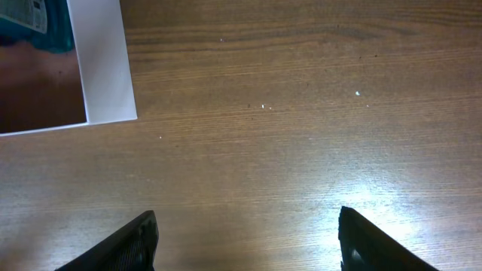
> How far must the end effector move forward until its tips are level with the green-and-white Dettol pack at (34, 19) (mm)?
Around 174 mm.
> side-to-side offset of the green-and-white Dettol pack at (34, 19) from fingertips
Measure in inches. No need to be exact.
Left: 7 in.
